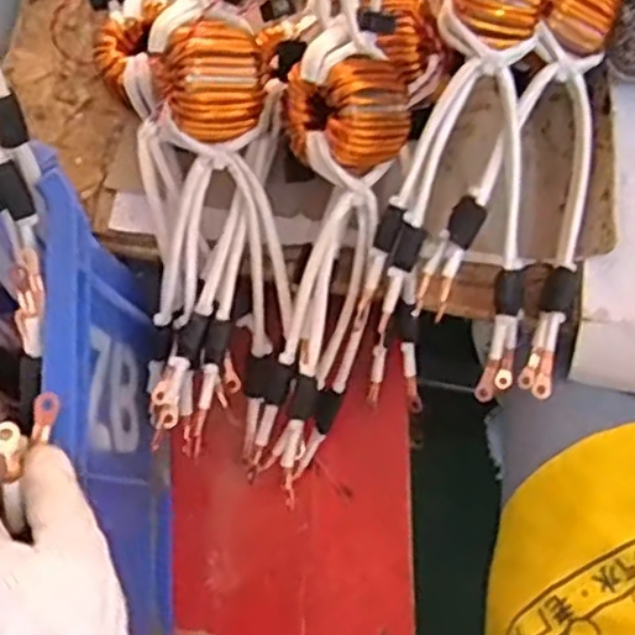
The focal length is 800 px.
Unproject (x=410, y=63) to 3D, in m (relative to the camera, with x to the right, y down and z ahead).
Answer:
(0.066, -0.182, 0.552)

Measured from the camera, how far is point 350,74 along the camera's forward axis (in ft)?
1.638

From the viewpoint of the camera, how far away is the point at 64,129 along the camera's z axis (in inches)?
26.03

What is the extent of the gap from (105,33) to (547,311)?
392mm

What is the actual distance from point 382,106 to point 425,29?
8.3 centimetres

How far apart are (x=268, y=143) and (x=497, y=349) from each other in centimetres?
22.5

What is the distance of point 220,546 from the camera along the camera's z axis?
0.615 m

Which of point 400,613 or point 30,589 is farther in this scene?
point 400,613

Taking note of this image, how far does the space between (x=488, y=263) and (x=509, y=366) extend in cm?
7.7

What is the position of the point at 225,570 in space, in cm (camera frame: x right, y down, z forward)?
(-6.4, 18.0, 61.1)

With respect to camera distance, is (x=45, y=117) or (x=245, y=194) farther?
(x=45, y=117)

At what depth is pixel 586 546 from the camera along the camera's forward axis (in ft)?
1.726

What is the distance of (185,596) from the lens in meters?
0.611

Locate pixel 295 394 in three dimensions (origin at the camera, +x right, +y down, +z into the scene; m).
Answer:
(-0.013, 0.051, 0.555)

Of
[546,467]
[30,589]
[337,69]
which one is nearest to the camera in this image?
[30,589]

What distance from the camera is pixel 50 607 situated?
14.50 inches

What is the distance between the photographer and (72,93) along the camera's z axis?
66.8 centimetres

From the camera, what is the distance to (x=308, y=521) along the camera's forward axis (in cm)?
60.6

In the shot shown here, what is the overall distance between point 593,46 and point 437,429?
0.753m

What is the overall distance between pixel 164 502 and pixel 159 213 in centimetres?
21.0

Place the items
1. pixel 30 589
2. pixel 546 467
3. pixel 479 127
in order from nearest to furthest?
pixel 30 589
pixel 546 467
pixel 479 127

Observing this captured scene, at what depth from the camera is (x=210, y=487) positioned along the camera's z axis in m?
0.616

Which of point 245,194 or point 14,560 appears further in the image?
point 245,194
